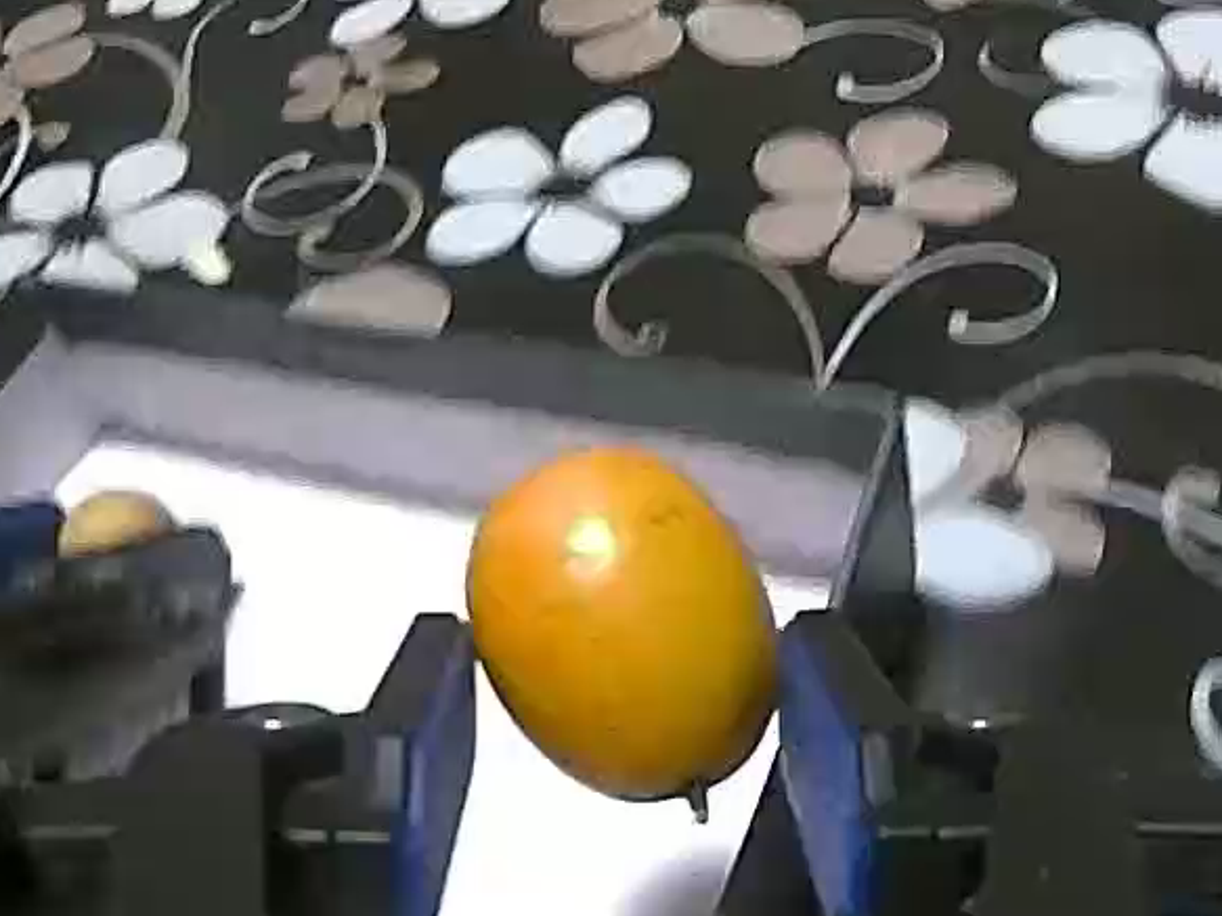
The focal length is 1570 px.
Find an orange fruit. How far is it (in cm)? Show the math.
Pixel: (608, 594)
Endpoints: (538, 471), (711, 782)
Size in the image = √((711 - 538)² + (782 - 471)²) = 356 px
Actual size ≈ 3.3 cm
Depth = focal length × actual size / size in the image = 1570 × 3.3 / 356 = 14.6 cm
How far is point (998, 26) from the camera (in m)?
0.366
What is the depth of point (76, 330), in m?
0.291
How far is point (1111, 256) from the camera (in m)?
0.300
